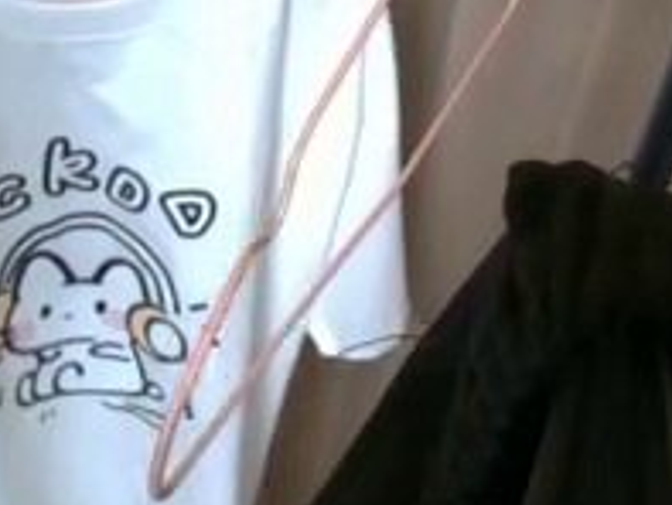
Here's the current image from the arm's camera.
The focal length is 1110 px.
camera distance: the spot at pixel [636, 226] less than the spot at pixel [216, 496]?
=> yes
Work out how far the spot at pixel [250, 226] is from the camera's viewpoint. Use centimeters.
=> 75.0 cm
What is the distance between the camera and the spot at pixel [127, 192]? Use centimeters.
=> 73.7 cm
Where along the depth axis is the spot at pixel [83, 243], counting from the camera? Use centimeters.
=> 76.6 cm
How far is the spot at pixel [80, 185] from me, looking through this camera? Use centimeters.
=> 73.5 cm
More than 40 cm between the camera and the spot at pixel [366, 114]?
=> yes
